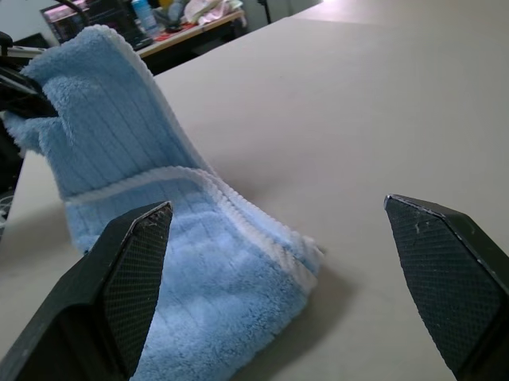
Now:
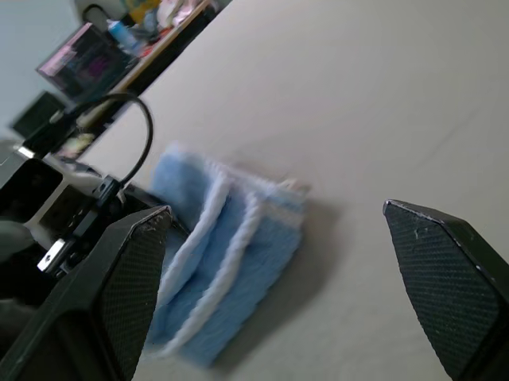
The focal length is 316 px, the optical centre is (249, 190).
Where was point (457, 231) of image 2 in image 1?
on the gripper
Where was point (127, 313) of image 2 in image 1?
on the gripper
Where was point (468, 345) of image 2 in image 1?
on the gripper
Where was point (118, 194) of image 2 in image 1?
moved
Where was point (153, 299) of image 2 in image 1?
on the gripper
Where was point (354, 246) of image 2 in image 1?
[340, 334]
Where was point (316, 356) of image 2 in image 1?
out of view
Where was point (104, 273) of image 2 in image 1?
on the gripper
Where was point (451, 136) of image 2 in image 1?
hidden
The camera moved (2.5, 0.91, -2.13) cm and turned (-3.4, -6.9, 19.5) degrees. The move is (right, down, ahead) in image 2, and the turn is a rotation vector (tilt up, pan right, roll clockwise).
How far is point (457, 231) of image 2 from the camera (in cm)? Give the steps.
In image 1: it moves with the camera, so can't triangulate
Estimated depth ≈ 7.0 cm
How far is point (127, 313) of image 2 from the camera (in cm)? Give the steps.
In image 1: it moves with the camera, so can't triangulate
Estimated depth ≈ 6.7 cm
